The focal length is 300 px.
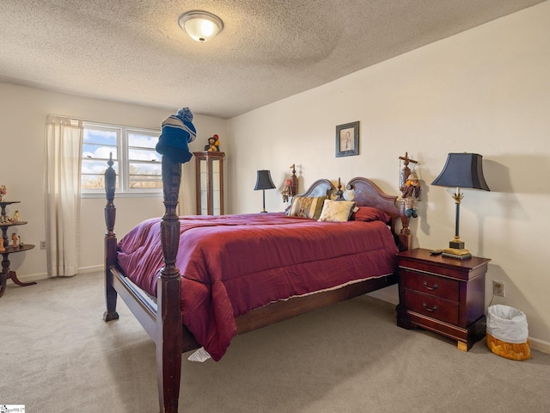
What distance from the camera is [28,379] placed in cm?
182

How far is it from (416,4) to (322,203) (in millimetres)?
1967

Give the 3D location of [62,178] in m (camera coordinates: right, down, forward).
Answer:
(-2.87, -0.38, 4.07)

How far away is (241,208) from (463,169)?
12.3 ft

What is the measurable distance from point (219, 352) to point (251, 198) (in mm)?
3764

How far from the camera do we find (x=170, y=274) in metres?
1.42

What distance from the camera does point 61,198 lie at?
13.3ft

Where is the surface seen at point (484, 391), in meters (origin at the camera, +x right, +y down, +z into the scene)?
(1.18, 1.04, 1.69)

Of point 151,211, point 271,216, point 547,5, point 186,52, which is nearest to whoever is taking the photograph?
point 547,5

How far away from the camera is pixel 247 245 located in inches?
73.5

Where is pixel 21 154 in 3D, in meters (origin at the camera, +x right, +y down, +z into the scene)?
(-3.23, -0.66, 3.85)

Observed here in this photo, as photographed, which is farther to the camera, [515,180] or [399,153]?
[399,153]

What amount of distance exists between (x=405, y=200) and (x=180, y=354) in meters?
2.36

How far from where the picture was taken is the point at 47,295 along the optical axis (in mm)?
3336

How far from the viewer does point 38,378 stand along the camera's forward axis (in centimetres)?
183

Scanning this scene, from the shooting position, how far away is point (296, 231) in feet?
7.20

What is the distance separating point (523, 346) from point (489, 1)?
2.43 meters

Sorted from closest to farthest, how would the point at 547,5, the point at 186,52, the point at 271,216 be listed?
the point at 547,5 → the point at 186,52 → the point at 271,216

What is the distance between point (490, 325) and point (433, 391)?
785 mm

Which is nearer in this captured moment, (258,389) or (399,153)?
(258,389)

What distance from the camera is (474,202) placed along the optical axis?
253cm

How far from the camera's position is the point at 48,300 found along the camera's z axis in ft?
10.4

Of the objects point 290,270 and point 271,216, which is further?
point 271,216
